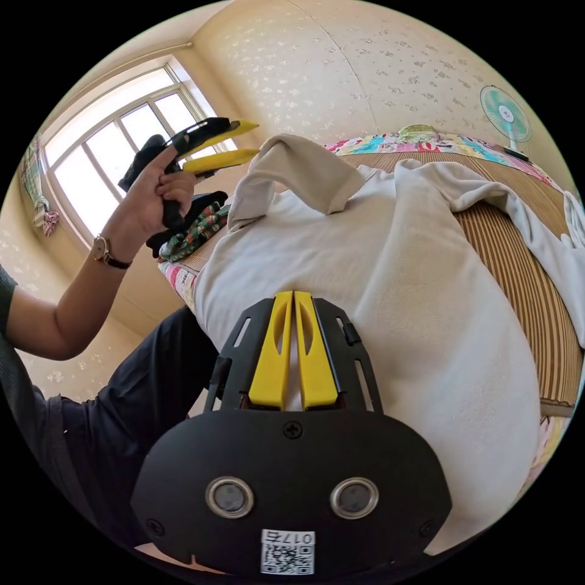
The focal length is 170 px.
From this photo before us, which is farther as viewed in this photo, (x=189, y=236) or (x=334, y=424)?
(x=189, y=236)

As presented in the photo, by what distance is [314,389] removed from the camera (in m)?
0.062

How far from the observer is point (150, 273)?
1.105 metres

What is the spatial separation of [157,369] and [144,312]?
4.291ft

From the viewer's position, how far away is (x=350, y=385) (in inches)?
2.47

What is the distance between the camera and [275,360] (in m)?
0.073

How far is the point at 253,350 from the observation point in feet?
0.253

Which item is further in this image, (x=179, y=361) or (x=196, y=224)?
(x=196, y=224)

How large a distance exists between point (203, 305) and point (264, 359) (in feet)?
0.752

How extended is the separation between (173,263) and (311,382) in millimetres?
730

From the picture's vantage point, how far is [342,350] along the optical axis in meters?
0.078

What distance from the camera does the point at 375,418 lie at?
0.046 meters

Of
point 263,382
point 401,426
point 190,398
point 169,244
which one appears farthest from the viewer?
point 169,244

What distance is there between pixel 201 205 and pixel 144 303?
115.0 cm

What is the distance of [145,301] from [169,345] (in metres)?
1.237

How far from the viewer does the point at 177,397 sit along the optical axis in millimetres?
305

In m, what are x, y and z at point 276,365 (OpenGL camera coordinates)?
(-0.008, -0.029, -0.071)

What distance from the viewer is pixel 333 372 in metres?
0.069

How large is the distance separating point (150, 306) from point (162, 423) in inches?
53.60

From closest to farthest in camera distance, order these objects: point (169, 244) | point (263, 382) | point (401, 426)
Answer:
1. point (401, 426)
2. point (263, 382)
3. point (169, 244)

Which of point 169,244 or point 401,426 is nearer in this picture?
point 401,426

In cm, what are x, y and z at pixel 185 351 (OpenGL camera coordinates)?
(-27.5, -13.5, -37.1)

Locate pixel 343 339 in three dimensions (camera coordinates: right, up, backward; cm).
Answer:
(2.5, -2.1, -8.3)
